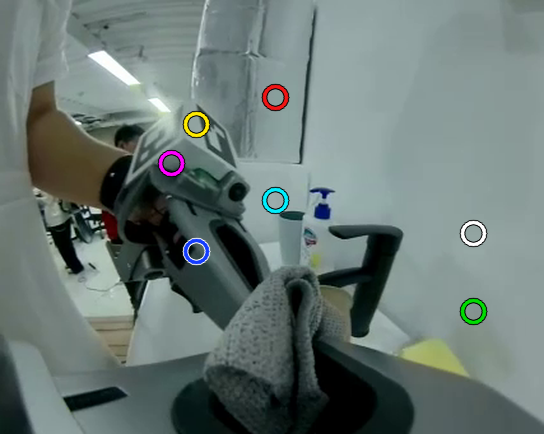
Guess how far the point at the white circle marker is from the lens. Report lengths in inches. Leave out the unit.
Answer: 6.6
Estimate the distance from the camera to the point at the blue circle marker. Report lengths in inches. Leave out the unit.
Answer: 4.4
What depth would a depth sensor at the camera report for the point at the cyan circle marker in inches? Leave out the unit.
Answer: 24.1
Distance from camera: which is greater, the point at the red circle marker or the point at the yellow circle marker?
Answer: point at the red circle marker
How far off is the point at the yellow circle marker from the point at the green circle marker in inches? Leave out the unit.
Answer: 14.9
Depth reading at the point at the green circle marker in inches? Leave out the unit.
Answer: 6.0
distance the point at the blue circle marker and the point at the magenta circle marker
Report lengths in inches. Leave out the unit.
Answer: 2.8
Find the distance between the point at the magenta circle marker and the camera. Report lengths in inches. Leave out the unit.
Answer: 5.3
